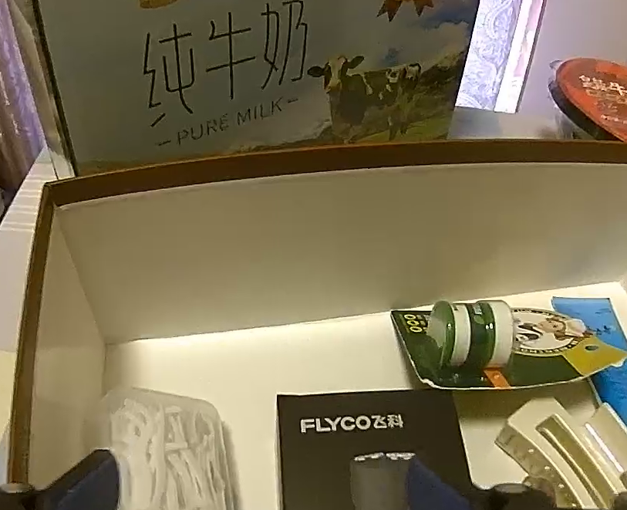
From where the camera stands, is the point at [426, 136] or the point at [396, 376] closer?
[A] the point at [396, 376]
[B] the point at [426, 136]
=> [A]
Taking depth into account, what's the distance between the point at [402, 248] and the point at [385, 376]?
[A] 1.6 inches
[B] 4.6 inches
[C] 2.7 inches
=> [C]
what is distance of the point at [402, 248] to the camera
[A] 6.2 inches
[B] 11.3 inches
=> [B]
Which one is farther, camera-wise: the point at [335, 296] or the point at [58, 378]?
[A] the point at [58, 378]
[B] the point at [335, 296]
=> [B]
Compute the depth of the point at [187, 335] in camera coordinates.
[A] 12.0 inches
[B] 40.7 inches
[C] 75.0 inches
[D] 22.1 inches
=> [A]
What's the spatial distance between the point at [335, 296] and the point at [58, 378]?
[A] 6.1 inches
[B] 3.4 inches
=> [A]
